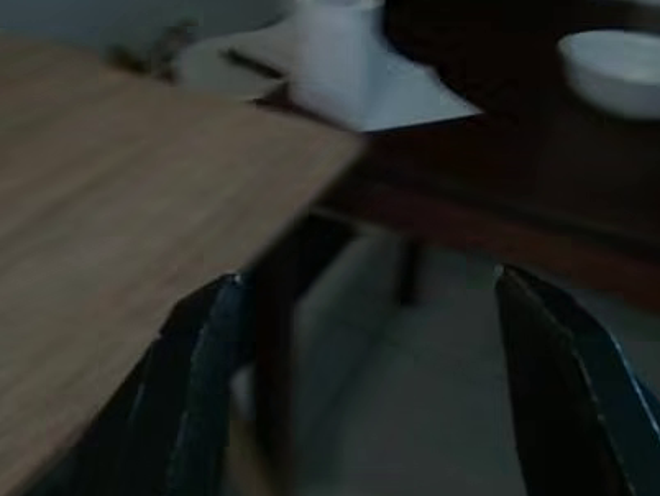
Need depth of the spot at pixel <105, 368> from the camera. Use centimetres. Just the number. 30.9
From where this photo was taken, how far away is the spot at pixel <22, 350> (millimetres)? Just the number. 315
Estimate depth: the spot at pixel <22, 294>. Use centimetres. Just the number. 34.6
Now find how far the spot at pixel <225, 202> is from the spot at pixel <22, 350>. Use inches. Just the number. 6.0
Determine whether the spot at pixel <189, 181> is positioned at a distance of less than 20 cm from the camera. no
